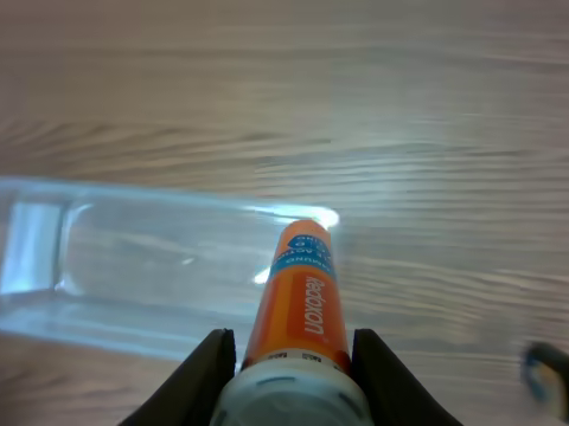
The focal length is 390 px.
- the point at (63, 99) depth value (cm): 44.8
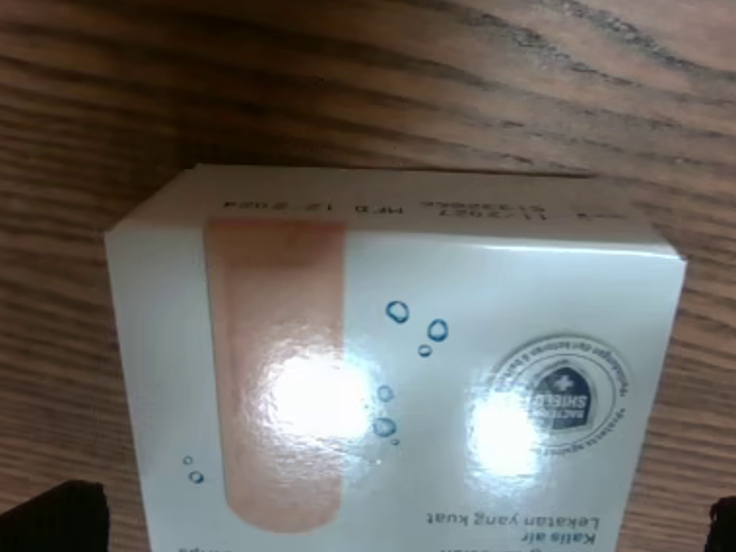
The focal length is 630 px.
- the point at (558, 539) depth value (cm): 10.3
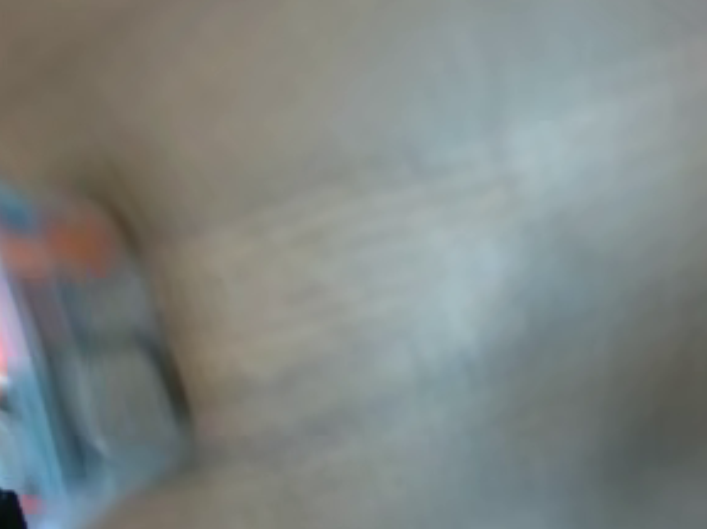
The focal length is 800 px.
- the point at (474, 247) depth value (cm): 29.4
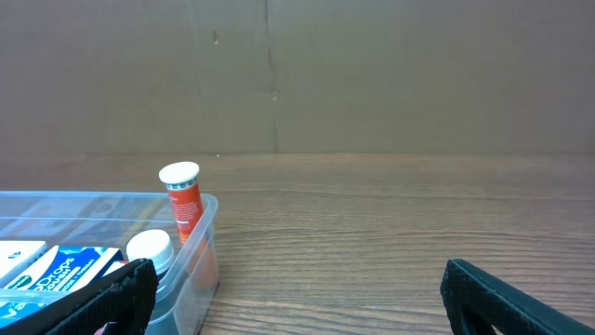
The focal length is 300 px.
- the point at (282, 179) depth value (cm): 54.1
